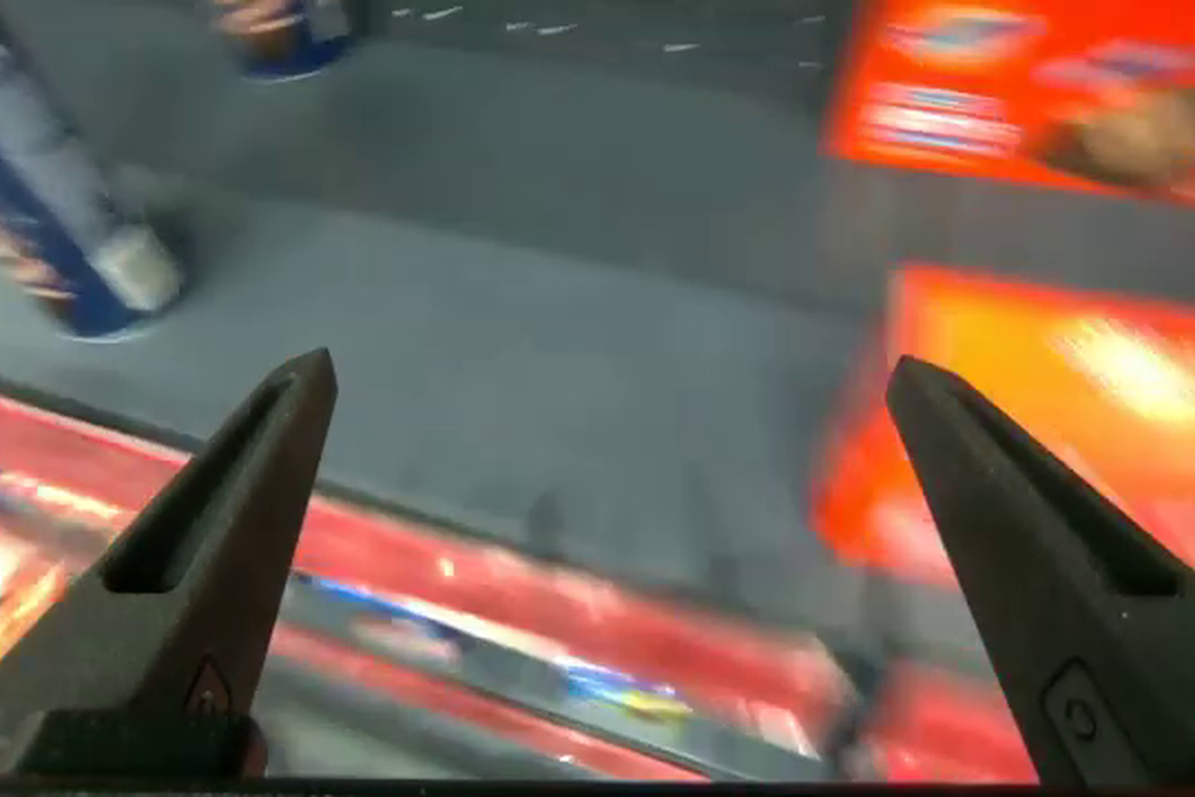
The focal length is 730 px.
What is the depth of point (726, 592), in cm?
25.9
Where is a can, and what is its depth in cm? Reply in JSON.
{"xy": [291, 34], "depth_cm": 41.4}
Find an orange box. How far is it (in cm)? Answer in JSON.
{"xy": [1058, 91], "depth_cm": 33.0}
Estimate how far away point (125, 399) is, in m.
0.315
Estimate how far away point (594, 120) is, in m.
0.392
